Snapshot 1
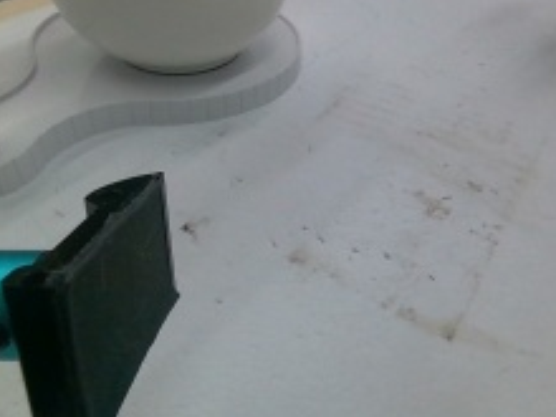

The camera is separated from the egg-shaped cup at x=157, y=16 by 28 cm.
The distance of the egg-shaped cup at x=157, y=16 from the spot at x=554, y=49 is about 31 cm.
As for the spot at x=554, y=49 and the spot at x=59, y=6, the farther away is the spot at x=554, y=49.
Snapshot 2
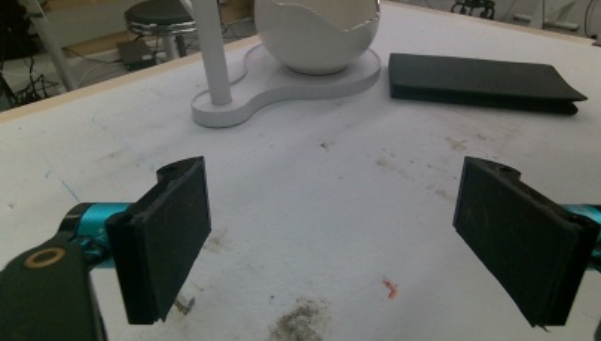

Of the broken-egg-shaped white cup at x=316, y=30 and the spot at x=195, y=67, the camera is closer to the broken-egg-shaped white cup at x=316, y=30.
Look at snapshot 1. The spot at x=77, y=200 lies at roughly 26 cm from the camera.
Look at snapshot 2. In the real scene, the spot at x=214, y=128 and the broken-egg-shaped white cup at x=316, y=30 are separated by 13 cm, point to point.
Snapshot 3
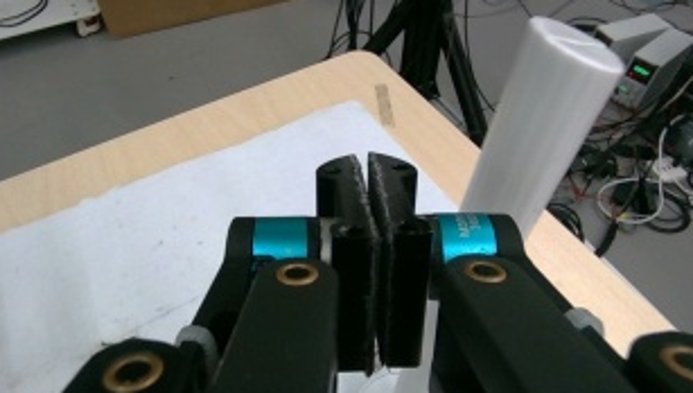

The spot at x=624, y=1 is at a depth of 189 cm.
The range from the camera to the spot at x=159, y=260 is 36 cm.
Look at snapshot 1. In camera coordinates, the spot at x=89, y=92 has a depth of 31 cm.
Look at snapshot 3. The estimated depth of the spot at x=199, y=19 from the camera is 176 cm.
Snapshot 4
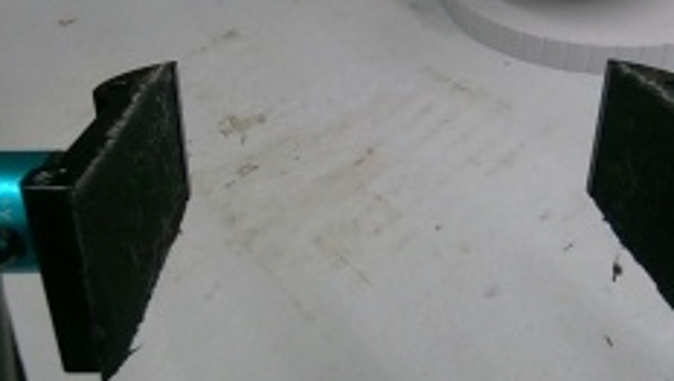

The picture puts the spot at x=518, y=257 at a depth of 22 cm.
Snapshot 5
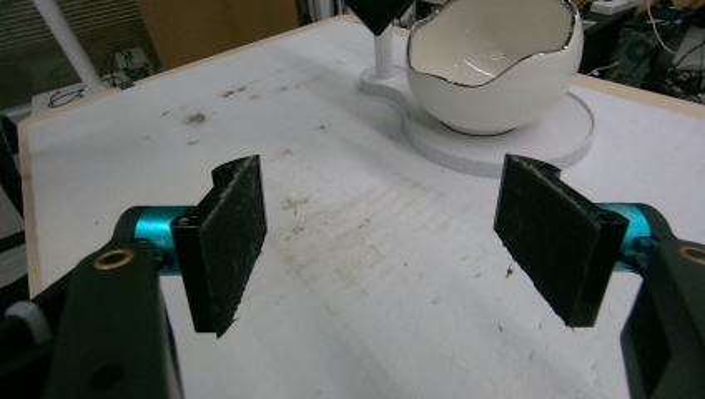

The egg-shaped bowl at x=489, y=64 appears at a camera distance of 34 cm.
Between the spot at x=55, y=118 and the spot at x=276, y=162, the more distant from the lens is the spot at x=55, y=118.
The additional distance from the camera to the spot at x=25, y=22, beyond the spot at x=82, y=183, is 169 cm.
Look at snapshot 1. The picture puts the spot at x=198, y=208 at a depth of 26 cm.
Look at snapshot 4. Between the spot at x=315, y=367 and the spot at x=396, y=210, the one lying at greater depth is the spot at x=396, y=210.
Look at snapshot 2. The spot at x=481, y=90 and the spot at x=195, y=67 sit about 33 cm from each other.
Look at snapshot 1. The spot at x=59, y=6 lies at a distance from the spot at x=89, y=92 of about 5 cm.
